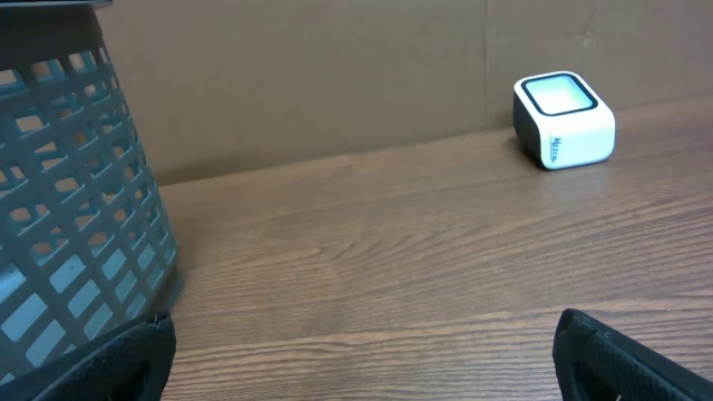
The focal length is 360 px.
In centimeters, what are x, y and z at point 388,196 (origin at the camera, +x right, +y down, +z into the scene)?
(3.9, -0.7, 47.8)

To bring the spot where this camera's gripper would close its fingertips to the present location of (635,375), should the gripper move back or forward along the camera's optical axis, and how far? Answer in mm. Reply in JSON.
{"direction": "back", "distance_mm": 32}

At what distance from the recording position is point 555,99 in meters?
0.45

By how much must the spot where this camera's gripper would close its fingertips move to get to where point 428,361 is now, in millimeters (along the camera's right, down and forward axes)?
(52, 83, 169)

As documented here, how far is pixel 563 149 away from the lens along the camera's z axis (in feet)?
1.43

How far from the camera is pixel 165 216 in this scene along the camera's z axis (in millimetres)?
361

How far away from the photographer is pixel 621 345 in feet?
0.23

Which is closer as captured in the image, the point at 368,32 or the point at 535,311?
the point at 535,311

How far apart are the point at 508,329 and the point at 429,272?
8.9 cm

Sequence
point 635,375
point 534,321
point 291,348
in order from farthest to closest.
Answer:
point 291,348, point 534,321, point 635,375

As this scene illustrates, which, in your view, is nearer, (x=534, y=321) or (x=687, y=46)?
(x=534, y=321)

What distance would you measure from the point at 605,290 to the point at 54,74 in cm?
43.6

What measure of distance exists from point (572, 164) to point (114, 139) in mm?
491

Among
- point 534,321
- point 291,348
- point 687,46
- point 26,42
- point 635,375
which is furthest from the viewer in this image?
point 687,46

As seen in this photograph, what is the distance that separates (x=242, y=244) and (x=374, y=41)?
344mm

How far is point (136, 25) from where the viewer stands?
1.729ft

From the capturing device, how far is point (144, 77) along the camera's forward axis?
566 mm

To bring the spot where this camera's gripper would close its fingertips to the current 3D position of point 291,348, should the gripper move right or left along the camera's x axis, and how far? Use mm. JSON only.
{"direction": "left", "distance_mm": 54}

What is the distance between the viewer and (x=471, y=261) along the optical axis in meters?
0.34

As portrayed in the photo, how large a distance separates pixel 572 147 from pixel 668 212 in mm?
122

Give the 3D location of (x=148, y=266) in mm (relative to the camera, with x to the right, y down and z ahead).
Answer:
(-189, 58, 323)

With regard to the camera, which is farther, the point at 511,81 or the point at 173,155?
the point at 173,155

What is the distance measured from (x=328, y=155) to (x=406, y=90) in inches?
6.65

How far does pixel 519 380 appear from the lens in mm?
239

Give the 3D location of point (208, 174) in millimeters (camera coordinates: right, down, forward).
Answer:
(-270, -50, 652)

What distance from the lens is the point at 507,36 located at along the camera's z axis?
522mm

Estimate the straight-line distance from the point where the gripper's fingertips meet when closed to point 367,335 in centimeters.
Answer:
21.2
